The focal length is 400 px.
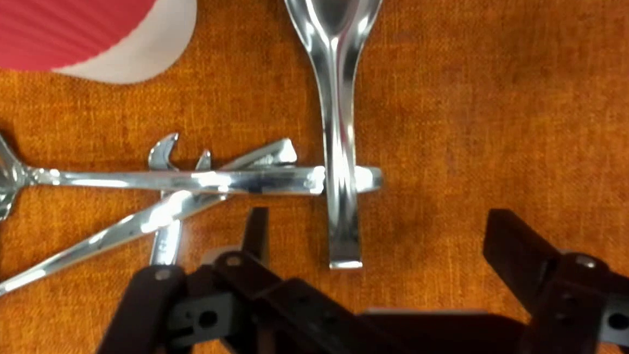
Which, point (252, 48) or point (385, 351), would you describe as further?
point (252, 48)

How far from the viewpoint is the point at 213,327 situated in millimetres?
115

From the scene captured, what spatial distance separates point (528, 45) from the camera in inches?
7.50

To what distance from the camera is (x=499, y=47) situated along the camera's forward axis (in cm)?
19.0

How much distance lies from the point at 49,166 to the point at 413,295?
0.183 m

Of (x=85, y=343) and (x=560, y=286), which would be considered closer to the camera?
(x=560, y=286)

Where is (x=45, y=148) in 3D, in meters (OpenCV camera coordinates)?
(-0.123, -0.013, 0.180)

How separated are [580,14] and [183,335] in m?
0.218

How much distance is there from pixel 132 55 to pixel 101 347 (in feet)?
0.321

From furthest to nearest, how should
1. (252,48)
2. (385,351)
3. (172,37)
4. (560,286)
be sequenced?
(252,48) → (172,37) → (560,286) → (385,351)

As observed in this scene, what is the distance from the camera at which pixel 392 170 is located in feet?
0.630

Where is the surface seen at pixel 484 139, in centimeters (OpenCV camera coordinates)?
(8.2, -1.8, 19.3)

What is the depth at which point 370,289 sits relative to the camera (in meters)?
0.197

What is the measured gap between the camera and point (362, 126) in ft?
0.621

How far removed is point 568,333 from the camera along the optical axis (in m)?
0.081

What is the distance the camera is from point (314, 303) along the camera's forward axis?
90mm

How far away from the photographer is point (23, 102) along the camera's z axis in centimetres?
17.8

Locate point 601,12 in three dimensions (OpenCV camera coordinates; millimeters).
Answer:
(136, -78, 191)

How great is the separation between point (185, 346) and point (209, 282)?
1.9 centimetres

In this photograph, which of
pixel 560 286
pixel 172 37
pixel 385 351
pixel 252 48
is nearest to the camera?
pixel 385 351

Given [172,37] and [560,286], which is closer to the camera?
[560,286]

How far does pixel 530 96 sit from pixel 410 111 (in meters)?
0.059

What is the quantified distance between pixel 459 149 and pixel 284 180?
8.6 centimetres
